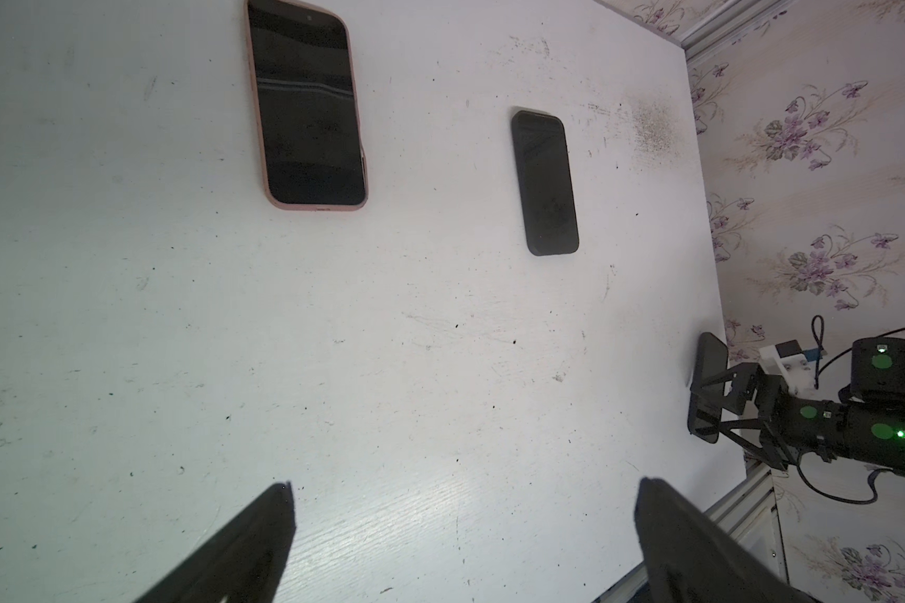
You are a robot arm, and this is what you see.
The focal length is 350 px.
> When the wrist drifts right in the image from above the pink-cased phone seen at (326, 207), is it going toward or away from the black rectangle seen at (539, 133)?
Toward
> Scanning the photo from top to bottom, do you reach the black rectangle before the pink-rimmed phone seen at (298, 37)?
No
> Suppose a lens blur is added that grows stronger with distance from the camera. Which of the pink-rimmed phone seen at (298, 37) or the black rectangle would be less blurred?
The pink-rimmed phone
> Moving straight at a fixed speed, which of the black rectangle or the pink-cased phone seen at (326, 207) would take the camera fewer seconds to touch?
The pink-cased phone
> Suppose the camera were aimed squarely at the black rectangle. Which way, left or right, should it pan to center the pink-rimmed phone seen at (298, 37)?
Left
